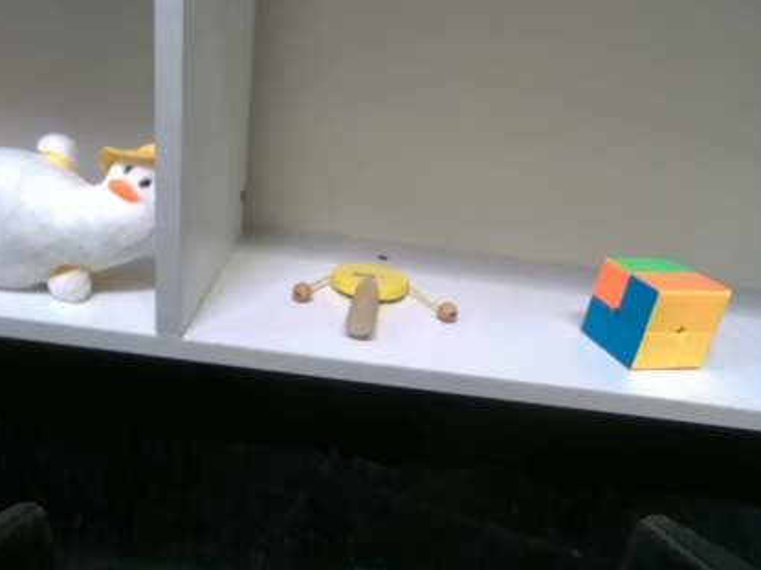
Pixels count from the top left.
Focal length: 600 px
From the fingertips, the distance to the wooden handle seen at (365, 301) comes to 10.6 inches.
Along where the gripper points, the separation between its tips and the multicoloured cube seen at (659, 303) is 8.7 inches.
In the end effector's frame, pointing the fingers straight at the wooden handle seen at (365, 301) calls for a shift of 0.4 inches right and 3.1 inches down.
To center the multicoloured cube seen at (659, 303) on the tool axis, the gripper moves 6.6 inches right and 2.5 inches down.
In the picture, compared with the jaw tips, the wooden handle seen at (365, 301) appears higher.
